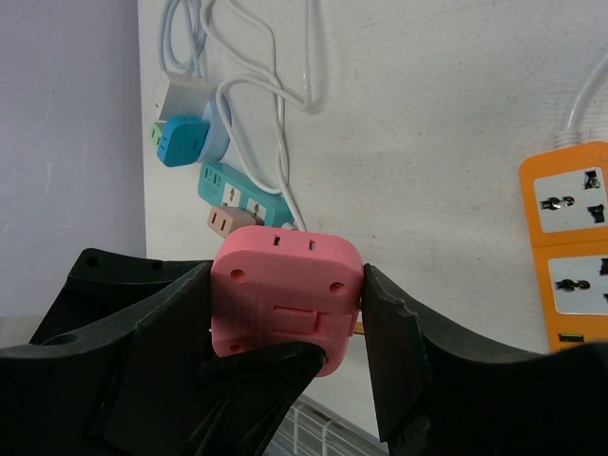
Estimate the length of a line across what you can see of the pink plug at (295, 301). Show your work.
Physical size ≈ 5.6 cm
Endpoints: (212, 289), (359, 311)
Apparent size = √((359 − 212)² + (311 − 289)²) = 149 px
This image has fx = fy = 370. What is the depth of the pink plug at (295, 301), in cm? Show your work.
Depth = focal length × physical size ÷ apparent size = 370 × 5.6 ÷ 149 = 13.9 cm
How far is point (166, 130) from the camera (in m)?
0.437
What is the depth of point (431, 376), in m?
0.072
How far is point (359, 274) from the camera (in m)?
0.134
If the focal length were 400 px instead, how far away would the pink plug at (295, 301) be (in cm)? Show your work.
Depth = focal length × physical size ÷ apparent size = 400 × 5.6 ÷ 149 = 15.0 cm
